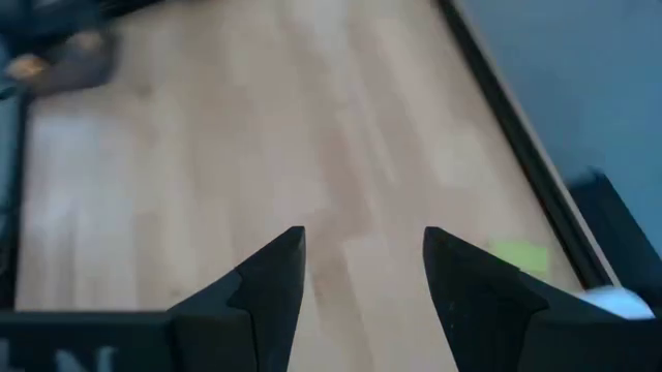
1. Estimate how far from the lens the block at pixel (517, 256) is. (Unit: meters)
Around 0.384 meters.
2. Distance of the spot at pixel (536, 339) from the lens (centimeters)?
5.6 centimeters.
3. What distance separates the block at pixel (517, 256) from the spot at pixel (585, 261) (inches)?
Close to 2.7 inches.
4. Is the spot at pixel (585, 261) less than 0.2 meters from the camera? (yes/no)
No
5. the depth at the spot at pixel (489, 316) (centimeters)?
Estimated at 6.9 centimeters.
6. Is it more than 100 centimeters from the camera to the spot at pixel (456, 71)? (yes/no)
No
